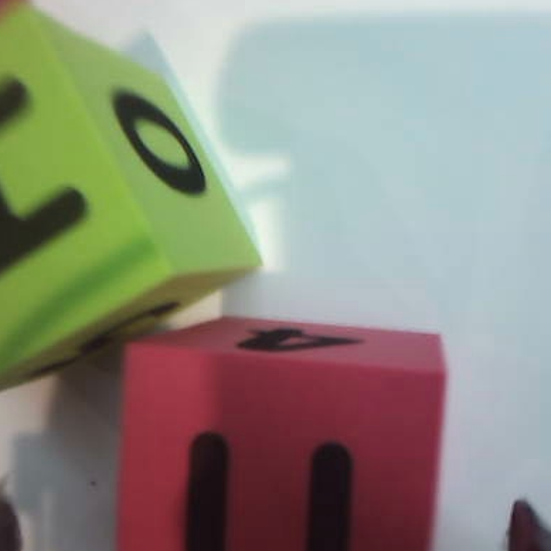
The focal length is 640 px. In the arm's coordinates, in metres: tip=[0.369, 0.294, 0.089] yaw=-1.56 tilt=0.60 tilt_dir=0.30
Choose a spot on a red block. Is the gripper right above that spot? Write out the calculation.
Red block: at (279, 451)
Spot straight below the gripper: (263, 512)
Gap right in the image ≈ 0.002 m
Gap up in the image ≈ 0.009 m
Image right, in the arm's axes = (cos(yaw), sin(yaw)) = (cos(-1.56), sin(-1.56)) = (0.011, -1.000)
Image up, in the arm's axes = (-sin(yaw), cos(yaw)) = (1.000, 0.011)
Move = gap right * image right + gap up * image up = 0.002 * (0.011, -1.000) + 0.009 * (1.000, 0.011) = (0.009, -0.002) m
Goal = tip + move = (0.369, 0.294) + (0.009, -0.002) = (0.378, 0.292) m
Distance to move = sqrt(0.009^2 + (-0.002)^2) = 0.009 m
Lined up (within 0.02 m)? 0.009 < 0.02, so yes
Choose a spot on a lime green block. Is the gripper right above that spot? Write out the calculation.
Lime green block: at (47, 206)
Spot straight below the gripper: (263, 512)
Gap right in the image ≈ -0.037 m
Gap up in the image ≈ 0.045 m
Image right, in the arm's axes = (cos(yaw), sin(yaw)) = (cos(-1.56), sin(-1.56)) = (0.011, -1.000)
Image up, in the arm's axes = (-sin(yaw), cos(yaw)) = (1.000, 0.011)
Move = gap right * image right + gap up * image up = -0.037 * (0.011, -1.000) + 0.045 * (1.000, 0.011) = (0.045, 0.037) m
Goal = tip + move = (0.369, 0.294) + (0.045, 0.037) = (0.414, 0.331) m
Distance to move = sqrt(0.045^2 + 0.037^2) = 0.058 m
Lined up (within 0.02 m)? 0.058 >= 0.02, so no
